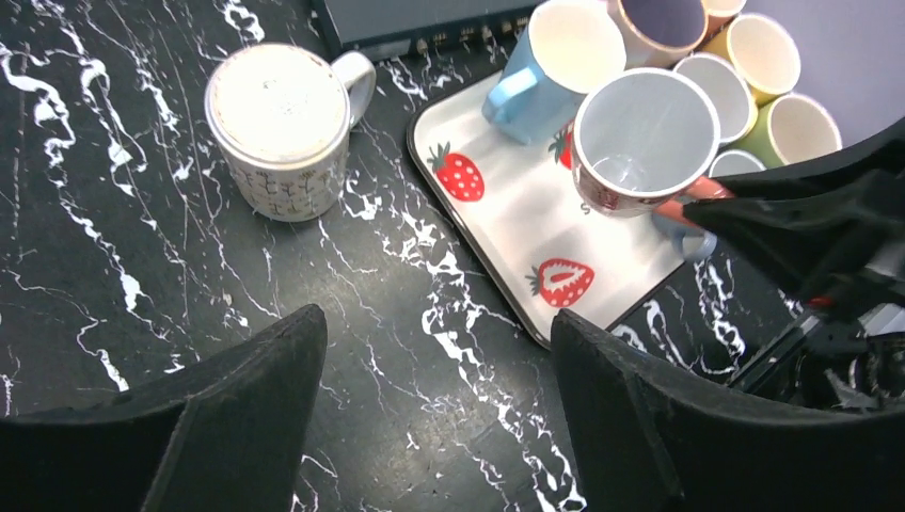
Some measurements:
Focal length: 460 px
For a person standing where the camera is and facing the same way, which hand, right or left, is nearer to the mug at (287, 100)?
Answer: Left.
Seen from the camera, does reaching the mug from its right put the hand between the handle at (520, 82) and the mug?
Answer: Yes.
